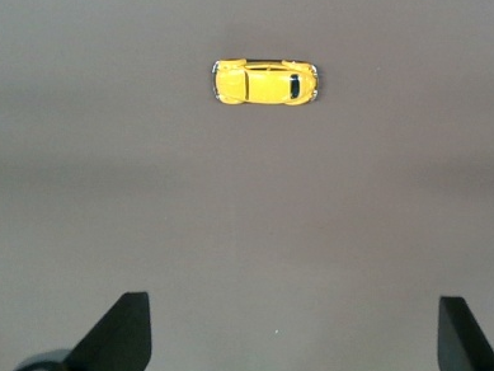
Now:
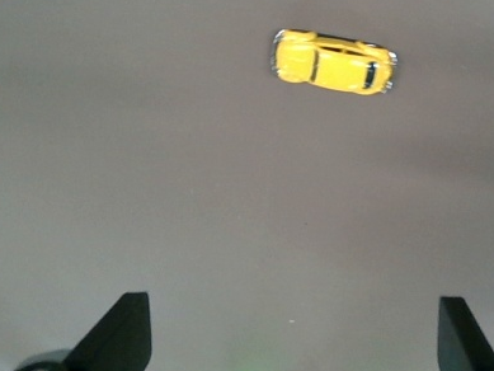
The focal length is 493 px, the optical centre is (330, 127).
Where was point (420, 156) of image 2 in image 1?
[360, 154]
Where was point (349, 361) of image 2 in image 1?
[339, 365]
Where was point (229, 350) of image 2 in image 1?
[225, 370]
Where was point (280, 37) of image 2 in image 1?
[216, 67]
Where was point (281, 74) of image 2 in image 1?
[222, 98]
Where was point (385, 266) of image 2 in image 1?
[351, 263]
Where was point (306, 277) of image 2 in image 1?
[282, 285]
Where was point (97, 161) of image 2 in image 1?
[79, 204]
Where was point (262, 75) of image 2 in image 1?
[207, 103]
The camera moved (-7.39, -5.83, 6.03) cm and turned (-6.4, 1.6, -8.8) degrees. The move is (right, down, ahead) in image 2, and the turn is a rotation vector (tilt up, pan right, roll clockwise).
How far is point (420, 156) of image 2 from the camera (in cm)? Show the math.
In image 1: (360, 154)
Lens distortion: small
With the camera's turn undone = (360, 154) rotated by (6.4, -1.6, 8.8) degrees = (346, 102)
Parallax in x = 346 - 420 = -74 px
Pixels from centre = 346 - 330 = 16 px
Depth = (focal length * move right - pixels from centre * move ahead) / parallax = (493 * (-7.39) - 16 * 6.03) / (-74) = (-3643.27 - 96.48) / (-74) = -3739.75 / (-74) = 50.5 cm
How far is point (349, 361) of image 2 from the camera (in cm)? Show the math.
In image 1: (339, 365)
Lens distortion: small
With the camera's turn undone = (339, 365) rotated by (6.4, -1.6, 8.8) degrees = (294, 298)
Parallax in y = 298 - 361 = -63 px
Pixels from centre = 298 - 127 = 171 px
Depth = (focal length * move down - pixels from centre * move ahead) / parallax = (493 * (-5.83) - 171 * 6.03) / (-63) = (-2874.19 - 1031.13) / (-63) = -3905.32 / (-63) = 62.0 cm
